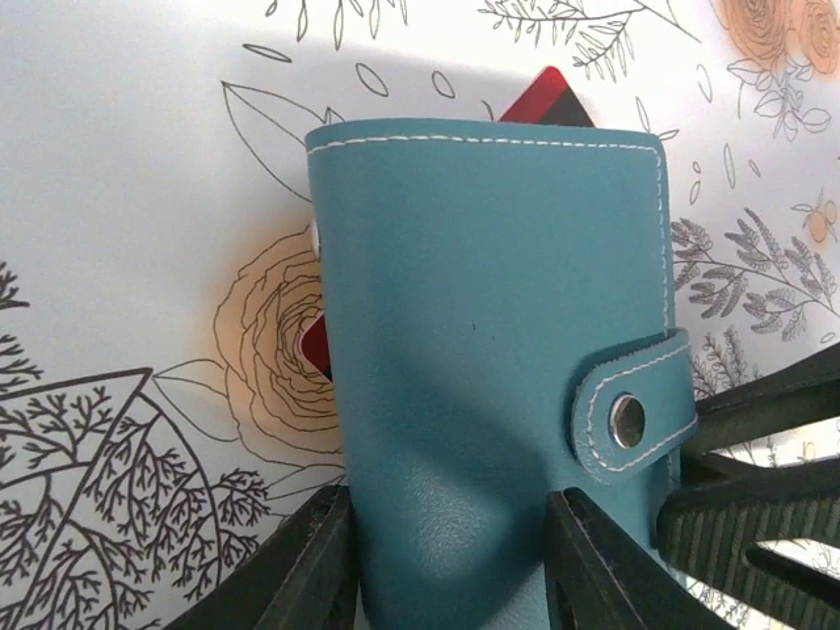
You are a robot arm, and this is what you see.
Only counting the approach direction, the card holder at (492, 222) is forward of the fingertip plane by 12 mm.
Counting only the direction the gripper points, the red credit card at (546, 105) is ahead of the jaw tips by 62 mm.
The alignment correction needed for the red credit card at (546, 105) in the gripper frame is 20 mm to the right and 60 mm up.
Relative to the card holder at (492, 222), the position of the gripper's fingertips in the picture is lower.
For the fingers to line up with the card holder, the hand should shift 5 mm to the right.
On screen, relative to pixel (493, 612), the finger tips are higher.
